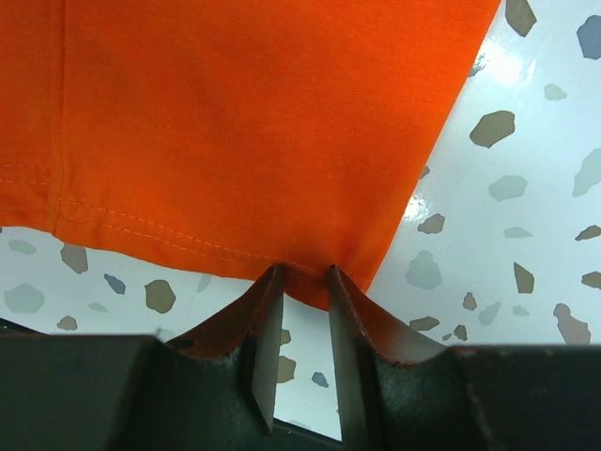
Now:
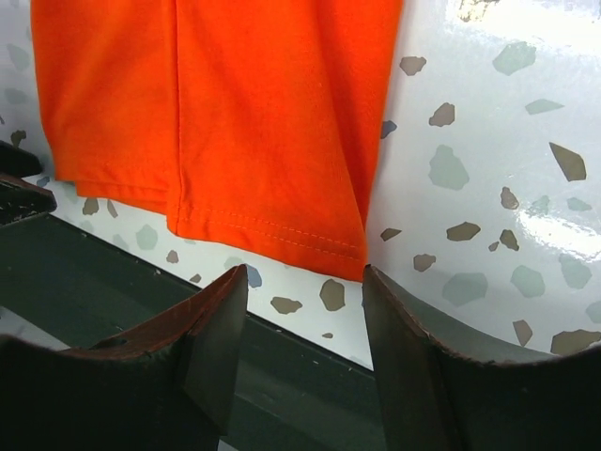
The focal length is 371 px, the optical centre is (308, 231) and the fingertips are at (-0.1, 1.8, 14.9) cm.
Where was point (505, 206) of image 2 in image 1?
[465, 306]
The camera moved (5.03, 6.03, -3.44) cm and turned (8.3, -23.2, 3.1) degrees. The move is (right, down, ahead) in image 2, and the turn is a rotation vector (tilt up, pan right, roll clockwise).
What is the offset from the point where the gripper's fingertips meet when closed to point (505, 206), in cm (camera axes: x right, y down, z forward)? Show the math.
In image 1: (465, 306)
Lens distortion: small
With the camera's turn undone = (465, 306) rotated by (-8.3, 23.2, -3.1) degrees = (718, 384)
Parallax in x = 718 - 505 = 213 px
Pixels from centre = 718 - 308 = 410 px
Depth = (focal length * move right - pixels from centre * move ahead) / parallax = (371 * 5.03 - 410 * (-3.44)) / 213 = (1866.13 - (-1410.4)) / 213 = 3276.53 / 213 = 15.4 cm
Right of the camera = (x - centre x) * depth / focal length = (505 - 308) * 15.4 / 371 = 8.2 cm
Down from the camera = (y - centre y) * depth / focal length = (206 - 231) * 15.4 / 371 = -1.0 cm
Offset = (right, down, depth) - fingertips = (8.2, -1.0, 15.4) - (-0.1, 1.8, 14.9) = (8.3, -2.8, 0.5) cm
Between the fingers? no
